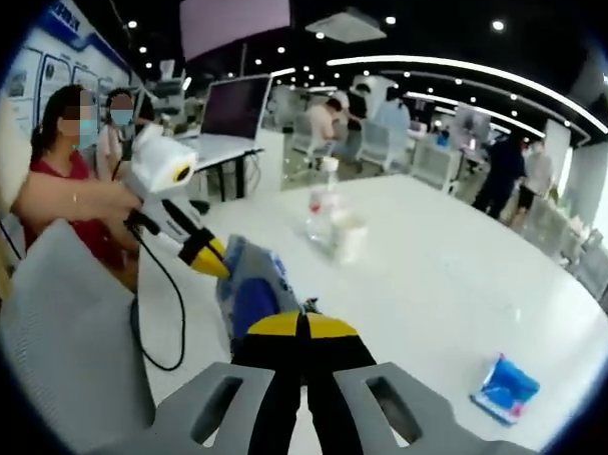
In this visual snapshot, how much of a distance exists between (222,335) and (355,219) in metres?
0.305

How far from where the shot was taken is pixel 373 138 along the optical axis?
2290 millimetres

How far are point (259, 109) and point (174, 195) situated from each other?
0.456 meters

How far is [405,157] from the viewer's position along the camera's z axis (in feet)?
8.005

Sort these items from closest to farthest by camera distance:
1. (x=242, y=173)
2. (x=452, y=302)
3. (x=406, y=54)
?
(x=452, y=302) < (x=242, y=173) < (x=406, y=54)

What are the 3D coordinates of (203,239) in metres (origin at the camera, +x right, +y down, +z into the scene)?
(-0.121, 0.015, 0.237)

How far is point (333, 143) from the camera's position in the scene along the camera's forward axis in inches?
103.86

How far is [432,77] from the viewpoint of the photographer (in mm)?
3446

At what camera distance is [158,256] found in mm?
357

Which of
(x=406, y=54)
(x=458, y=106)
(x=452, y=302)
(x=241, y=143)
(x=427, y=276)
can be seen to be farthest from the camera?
(x=406, y=54)

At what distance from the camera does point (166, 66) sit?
2549 mm

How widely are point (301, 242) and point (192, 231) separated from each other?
252mm

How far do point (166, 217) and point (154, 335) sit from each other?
6.87 inches

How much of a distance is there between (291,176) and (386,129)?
1.438 meters

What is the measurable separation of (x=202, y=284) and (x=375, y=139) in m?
2.482

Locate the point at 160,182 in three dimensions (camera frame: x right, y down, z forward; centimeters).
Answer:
(-15.0, -4.6, 18.3)

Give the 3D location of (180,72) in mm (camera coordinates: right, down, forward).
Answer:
(-2503, -3118, 2889)

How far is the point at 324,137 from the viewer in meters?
2.516

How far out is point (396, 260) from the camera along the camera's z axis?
1.361ft

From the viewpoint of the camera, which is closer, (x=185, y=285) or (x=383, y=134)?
(x=185, y=285)

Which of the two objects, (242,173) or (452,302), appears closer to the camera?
(452,302)

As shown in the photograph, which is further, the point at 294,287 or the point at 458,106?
the point at 458,106

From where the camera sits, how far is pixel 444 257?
0.429m
